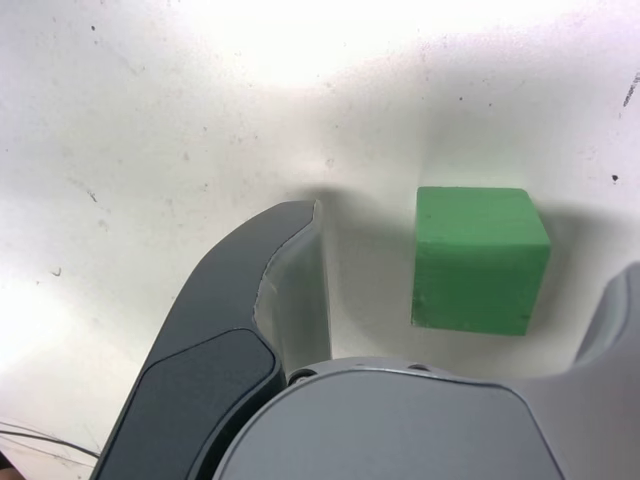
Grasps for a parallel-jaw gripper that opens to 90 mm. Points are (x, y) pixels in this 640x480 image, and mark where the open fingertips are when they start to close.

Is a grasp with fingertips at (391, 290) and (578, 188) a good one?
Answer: Yes

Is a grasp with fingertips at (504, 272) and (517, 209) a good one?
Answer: No

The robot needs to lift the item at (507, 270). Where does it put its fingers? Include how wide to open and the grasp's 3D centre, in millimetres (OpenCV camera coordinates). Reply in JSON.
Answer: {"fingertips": [[385, 237], [552, 244]], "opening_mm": 63, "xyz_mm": [59, 0, 155]}

